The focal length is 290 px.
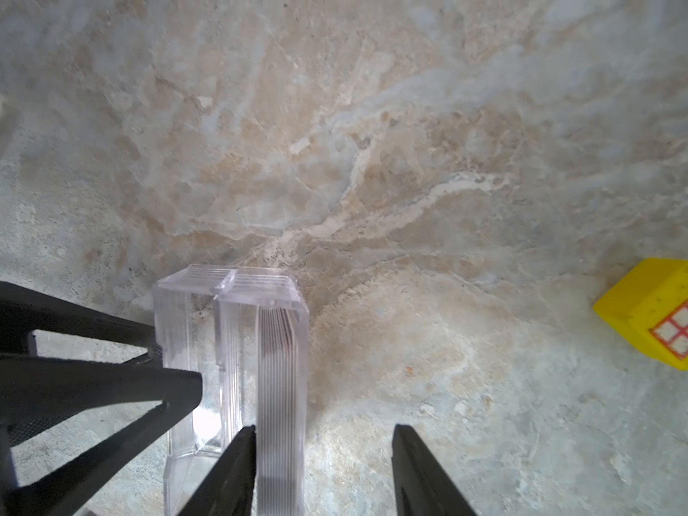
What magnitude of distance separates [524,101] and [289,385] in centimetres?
14.7

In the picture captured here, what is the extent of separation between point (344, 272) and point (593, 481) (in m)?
0.153

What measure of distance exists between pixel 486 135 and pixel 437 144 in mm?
21

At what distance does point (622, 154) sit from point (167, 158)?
0.215 meters

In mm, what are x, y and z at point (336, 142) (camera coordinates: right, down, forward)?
(-5, -52, 147)

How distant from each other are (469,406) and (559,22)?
16.4 centimetres

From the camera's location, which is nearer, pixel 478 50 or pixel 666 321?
pixel 666 321

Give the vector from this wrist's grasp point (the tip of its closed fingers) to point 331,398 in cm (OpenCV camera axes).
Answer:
(0.0, 1.5, 6.3)

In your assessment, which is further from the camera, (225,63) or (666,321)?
(225,63)

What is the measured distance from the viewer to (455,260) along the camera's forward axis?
144mm

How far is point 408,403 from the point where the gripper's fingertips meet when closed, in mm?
73

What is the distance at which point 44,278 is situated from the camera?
0.169 meters

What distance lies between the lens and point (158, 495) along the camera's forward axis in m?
0.169

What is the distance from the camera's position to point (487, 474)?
14.7 centimetres

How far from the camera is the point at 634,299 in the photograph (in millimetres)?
123

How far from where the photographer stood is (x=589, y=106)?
0.443ft

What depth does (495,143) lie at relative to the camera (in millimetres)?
140

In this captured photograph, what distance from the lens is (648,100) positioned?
13.3 centimetres

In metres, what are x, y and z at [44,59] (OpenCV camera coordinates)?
(-0.169, -0.105, 0.160)

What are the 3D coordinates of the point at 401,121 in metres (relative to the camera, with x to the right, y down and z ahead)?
(0.026, -0.059, 0.143)

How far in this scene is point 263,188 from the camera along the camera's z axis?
15.2cm

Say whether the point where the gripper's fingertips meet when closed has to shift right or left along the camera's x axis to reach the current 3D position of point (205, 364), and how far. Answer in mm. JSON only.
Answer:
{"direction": "left", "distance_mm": 73}

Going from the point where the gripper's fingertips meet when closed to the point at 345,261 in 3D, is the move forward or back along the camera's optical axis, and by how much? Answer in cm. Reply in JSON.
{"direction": "forward", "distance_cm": 5.9}

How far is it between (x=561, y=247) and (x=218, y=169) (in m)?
0.171
